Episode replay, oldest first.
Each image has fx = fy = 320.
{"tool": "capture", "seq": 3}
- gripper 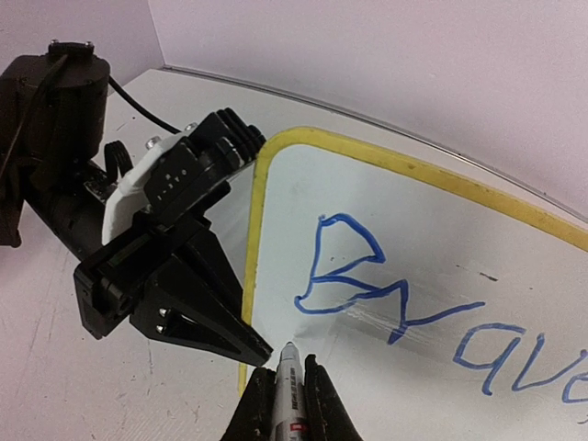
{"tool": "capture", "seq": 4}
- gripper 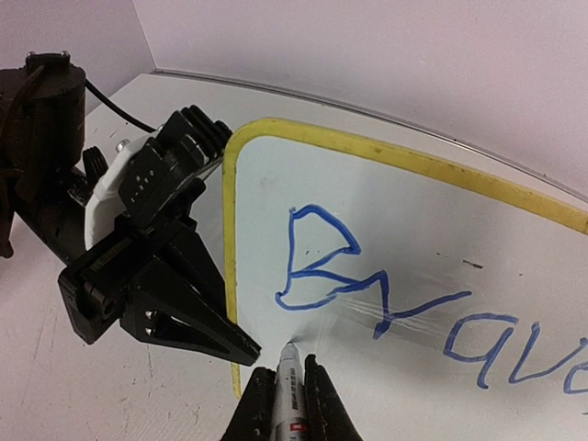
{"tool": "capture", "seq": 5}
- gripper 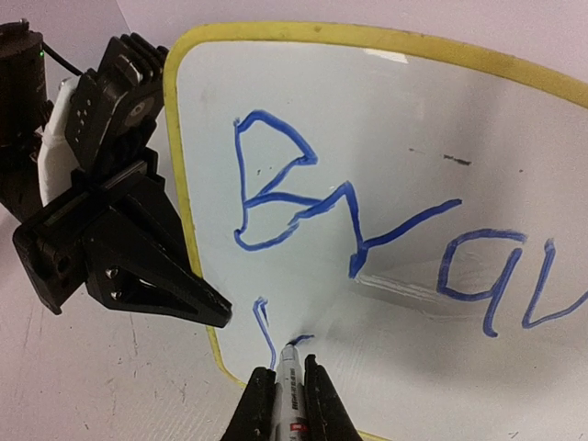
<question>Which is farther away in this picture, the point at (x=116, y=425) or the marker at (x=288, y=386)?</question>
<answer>The point at (x=116, y=425)</answer>
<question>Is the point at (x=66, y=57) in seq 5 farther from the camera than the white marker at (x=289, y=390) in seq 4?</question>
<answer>Yes</answer>
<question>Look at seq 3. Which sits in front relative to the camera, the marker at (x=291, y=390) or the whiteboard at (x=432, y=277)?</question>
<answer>The marker</answer>
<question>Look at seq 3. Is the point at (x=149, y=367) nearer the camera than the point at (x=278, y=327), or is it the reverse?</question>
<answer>The point at (x=278, y=327)</answer>
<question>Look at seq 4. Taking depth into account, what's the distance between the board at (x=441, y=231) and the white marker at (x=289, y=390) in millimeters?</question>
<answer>64 millimetres</answer>
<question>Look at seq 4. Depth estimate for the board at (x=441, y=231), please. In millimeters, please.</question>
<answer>88 millimetres</answer>
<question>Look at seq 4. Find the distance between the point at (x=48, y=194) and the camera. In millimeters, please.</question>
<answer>159 millimetres</answer>
